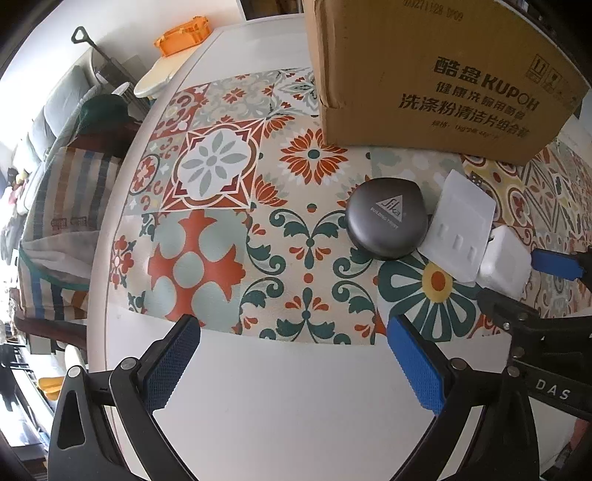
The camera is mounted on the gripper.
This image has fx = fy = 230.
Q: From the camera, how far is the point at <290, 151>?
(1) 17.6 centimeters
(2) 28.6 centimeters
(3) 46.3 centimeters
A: (1) 17.6 centimeters
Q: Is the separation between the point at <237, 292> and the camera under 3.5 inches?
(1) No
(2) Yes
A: (1) No
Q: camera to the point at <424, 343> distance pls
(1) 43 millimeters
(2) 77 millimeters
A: (2) 77 millimeters
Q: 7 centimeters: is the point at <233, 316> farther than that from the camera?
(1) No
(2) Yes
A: (2) Yes
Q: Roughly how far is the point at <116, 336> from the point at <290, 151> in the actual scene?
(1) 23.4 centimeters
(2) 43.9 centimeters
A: (1) 23.4 centimeters
